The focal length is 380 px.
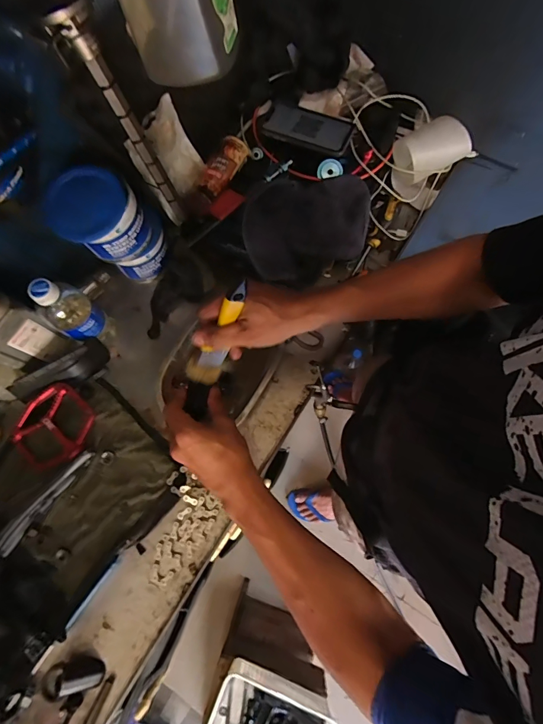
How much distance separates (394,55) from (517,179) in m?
0.312

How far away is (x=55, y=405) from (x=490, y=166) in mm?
835

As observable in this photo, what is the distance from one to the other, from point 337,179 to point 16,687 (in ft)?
2.665

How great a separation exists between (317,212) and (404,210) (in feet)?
0.725

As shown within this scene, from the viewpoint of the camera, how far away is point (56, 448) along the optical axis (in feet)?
1.871

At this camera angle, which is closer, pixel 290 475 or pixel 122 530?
pixel 122 530

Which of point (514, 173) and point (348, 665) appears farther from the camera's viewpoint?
point (514, 173)

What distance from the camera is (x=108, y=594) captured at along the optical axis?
537mm

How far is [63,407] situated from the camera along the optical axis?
59.6cm

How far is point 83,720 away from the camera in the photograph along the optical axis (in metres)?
0.510

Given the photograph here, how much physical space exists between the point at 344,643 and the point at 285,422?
0.914 feet

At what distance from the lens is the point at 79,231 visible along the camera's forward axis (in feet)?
1.530

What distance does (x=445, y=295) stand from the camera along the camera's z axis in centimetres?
42.1

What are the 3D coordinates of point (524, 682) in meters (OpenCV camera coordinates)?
(0.132, 0.166, 0.212)

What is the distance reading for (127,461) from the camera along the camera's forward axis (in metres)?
0.581

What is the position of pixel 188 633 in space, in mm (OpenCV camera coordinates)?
(-261, 849, 1283)

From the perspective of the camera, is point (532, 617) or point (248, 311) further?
point (248, 311)

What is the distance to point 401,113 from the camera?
64.8 centimetres

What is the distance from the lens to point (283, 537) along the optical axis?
407 mm

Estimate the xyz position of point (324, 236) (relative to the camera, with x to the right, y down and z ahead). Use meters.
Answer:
(0.080, -0.192, 0.557)

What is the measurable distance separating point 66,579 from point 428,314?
58.2cm

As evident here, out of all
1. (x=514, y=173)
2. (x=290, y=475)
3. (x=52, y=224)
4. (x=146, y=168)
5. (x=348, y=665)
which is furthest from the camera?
(x=290, y=475)

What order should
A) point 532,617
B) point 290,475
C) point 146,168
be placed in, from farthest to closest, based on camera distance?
point 290,475
point 146,168
point 532,617
